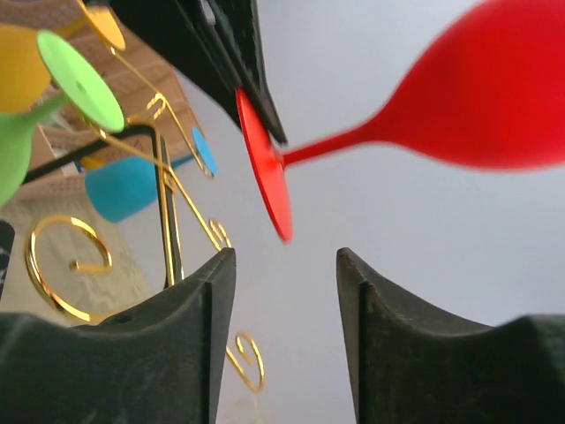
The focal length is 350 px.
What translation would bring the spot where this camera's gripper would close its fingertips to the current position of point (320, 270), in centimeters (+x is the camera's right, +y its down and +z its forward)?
(7.9, 11.4, 68.6)

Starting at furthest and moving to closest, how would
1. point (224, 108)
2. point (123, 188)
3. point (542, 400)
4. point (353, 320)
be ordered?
point (123, 188) → point (224, 108) → point (353, 320) → point (542, 400)

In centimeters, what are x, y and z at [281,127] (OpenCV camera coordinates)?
(-0.3, -4.0, 15.6)

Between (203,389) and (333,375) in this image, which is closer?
(203,389)

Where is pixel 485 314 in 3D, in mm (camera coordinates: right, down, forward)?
(498, 247, 865)

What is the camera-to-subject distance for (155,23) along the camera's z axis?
0.126 meters

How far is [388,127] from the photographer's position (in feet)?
0.486

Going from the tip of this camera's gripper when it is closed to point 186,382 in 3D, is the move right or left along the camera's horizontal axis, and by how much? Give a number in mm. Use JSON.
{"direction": "left", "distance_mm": 21}

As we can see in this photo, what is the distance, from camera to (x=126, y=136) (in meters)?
0.405

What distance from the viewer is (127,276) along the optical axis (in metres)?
0.742

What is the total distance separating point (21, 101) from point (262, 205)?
0.521 m

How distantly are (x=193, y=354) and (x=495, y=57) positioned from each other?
13.7 cm

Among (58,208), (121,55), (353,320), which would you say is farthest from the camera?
(121,55)

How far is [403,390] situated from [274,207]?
0.290 feet

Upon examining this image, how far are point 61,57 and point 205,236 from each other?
23.69 inches

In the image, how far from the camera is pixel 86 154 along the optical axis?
415mm

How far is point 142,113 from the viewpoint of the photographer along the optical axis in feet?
2.325

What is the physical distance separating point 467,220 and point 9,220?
0.904 meters

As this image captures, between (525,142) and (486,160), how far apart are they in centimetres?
1.4

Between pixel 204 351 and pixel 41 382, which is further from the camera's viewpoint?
pixel 204 351

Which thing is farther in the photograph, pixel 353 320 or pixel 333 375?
pixel 333 375

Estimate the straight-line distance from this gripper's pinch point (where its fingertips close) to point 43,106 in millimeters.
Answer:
222

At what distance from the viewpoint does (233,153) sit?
797 millimetres

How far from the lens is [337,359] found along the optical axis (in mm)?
866

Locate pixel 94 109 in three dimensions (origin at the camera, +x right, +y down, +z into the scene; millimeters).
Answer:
(-136, -75, 241)

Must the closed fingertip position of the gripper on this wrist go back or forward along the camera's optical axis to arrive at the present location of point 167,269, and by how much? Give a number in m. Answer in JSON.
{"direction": "forward", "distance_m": 0.114}

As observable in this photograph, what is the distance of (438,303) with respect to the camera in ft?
2.811
